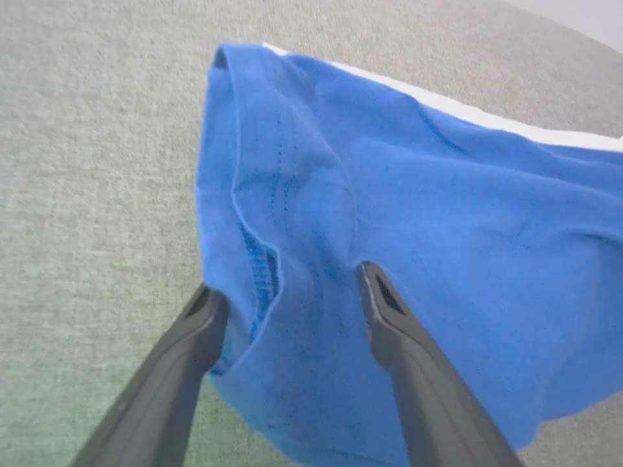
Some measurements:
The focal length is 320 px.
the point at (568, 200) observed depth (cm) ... 14.2
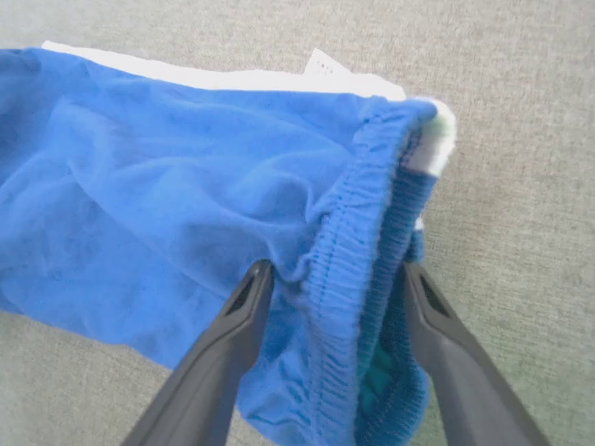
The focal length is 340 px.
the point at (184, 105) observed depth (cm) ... 17.7
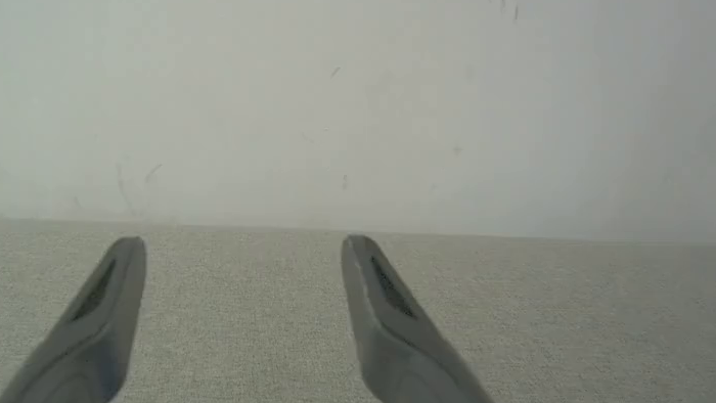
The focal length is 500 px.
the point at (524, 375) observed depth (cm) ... 31.0
